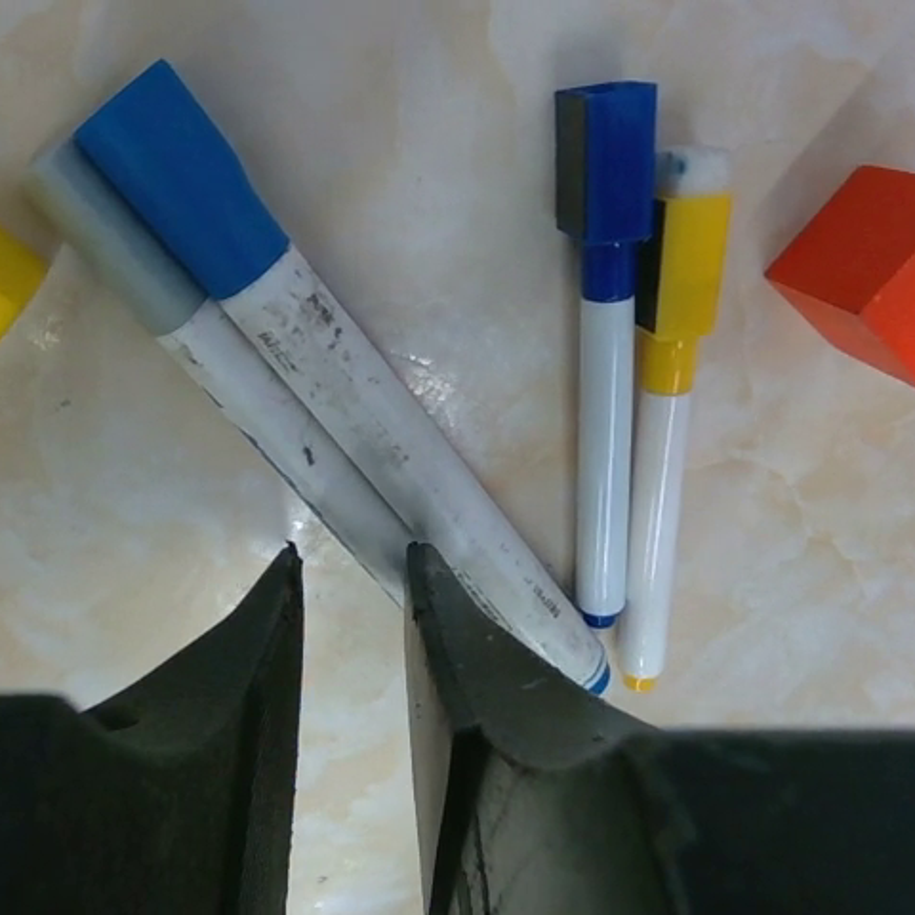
Left or right of the gripper: the light blue cap located at (151, 142)?
(A) right (B) left
(B)
Relative to the TCP, is the grey cap located at (79, 201) off to the right?
(A) Yes (B) No
(B)
How far away from the viewer does the grey cap located at (79, 201) sit?
(A) 461 mm (B) 232 mm (C) 116 mm
(C)
Give the along-axis distance from the fingertip plane to the light blue cap located at (151, 142).
(A) 22 mm (B) 100 mm (C) 10 mm (D) 47 mm
(A)
